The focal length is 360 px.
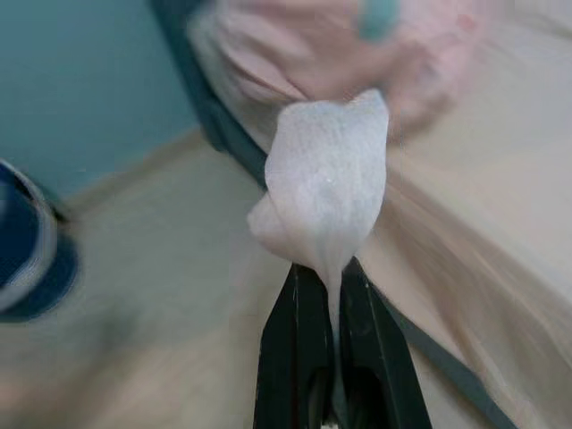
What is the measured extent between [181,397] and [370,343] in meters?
0.843

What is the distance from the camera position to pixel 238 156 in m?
1.004

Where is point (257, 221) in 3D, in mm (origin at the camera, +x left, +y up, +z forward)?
(7, -2, 91)

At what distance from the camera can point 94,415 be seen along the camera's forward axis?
783 millimetres

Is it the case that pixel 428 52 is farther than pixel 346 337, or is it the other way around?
pixel 428 52

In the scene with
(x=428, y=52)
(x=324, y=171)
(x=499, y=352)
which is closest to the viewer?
(x=324, y=171)

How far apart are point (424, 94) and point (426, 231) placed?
0.160 meters

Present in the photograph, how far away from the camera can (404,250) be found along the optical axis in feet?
1.567

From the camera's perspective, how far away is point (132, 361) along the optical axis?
0.813m

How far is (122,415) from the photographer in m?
0.779

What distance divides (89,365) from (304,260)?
3.029 feet

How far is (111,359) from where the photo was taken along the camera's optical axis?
2.682 feet

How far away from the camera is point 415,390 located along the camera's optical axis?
63 mm

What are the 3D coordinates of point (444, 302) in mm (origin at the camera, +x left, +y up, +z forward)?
(-208, -120, 478)

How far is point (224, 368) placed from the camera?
79.3 centimetres

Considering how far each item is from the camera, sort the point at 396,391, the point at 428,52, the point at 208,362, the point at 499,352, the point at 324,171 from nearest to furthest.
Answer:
1. the point at 396,391
2. the point at 324,171
3. the point at 428,52
4. the point at 499,352
5. the point at 208,362

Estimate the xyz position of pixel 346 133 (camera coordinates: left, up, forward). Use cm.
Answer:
(-1.6, 2.0, 9.5)

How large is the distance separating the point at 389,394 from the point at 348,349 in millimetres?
11

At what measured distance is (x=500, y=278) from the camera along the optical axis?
1.276ft

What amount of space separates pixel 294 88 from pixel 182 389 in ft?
2.193

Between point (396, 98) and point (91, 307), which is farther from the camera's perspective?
point (91, 307)

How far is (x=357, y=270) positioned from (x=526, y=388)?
0.502m

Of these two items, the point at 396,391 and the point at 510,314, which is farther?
the point at 510,314
